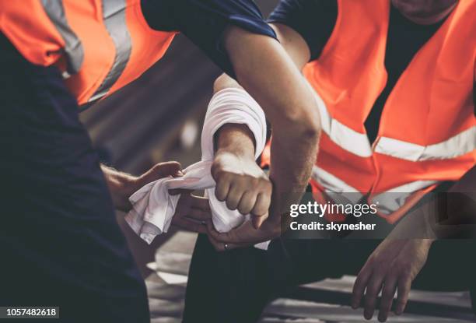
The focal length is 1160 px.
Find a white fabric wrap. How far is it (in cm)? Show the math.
Position in the image: (200, 173)
Edge pixels: (145, 240), (254, 100)
Size in the image = sqrt((254 - 145)**2 + (240 - 100)**2) = 177 px
Physical size ~ 31.0 cm
Distance from the camera = focal length * physical size / size in the image = 1160 * 31.0 / 177 = 203.2 cm
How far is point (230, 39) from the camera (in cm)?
180.5
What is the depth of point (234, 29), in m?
1.801
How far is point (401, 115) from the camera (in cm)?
229.4
